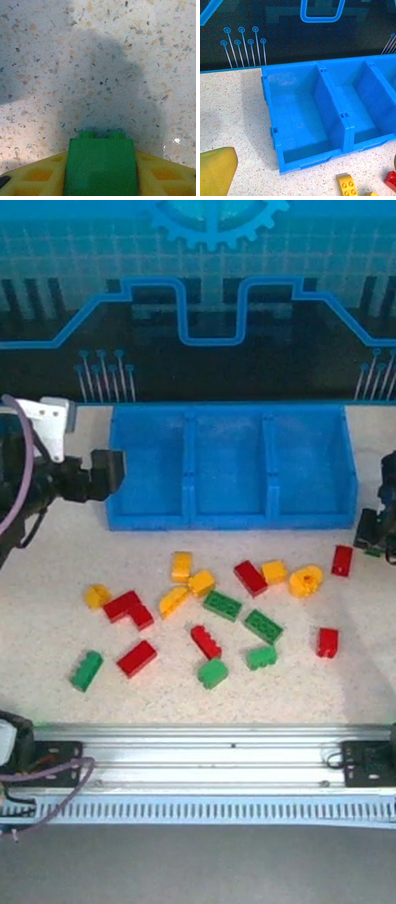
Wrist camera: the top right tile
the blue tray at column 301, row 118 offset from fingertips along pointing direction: 11.8 in
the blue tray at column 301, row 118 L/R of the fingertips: left
